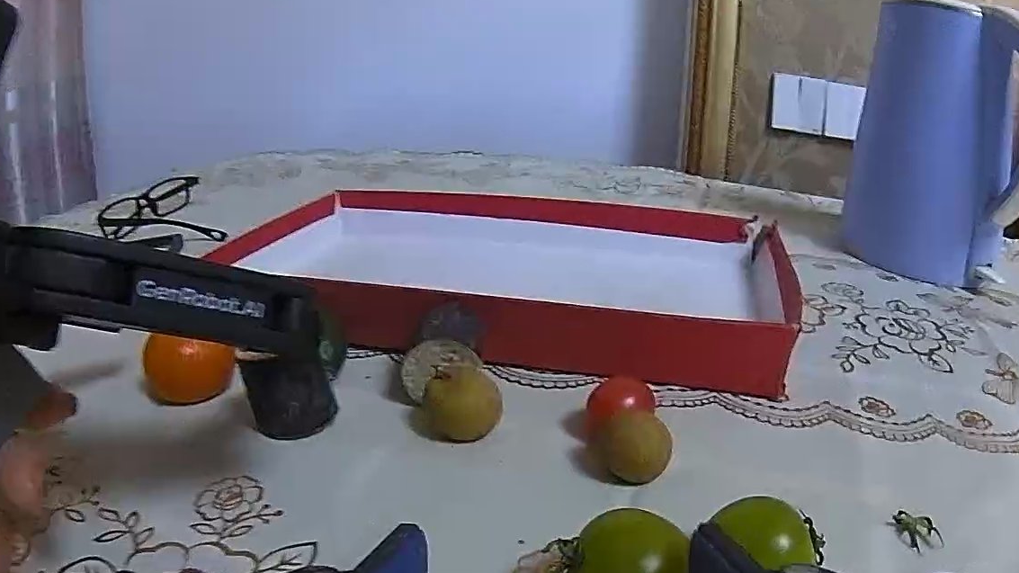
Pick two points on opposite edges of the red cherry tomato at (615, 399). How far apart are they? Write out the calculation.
Physical size ≈ 2.5 cm
Endpoints: (586, 410), (649, 388)
Size in the image = √((649 - 586)² + (410 - 388)²) = 67 px
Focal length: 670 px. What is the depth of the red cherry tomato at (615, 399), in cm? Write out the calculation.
Depth = focal length · physical size / size in the image = 670 · 2.5 / 67 = 25.0 cm
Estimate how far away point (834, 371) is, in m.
0.319
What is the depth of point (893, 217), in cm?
47.0
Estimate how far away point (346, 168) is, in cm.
71.9
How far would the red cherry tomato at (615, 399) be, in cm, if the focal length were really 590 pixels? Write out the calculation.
Depth = focal length · physical size / size in the image = 590 · 2.5 / 67 = 22.0 cm
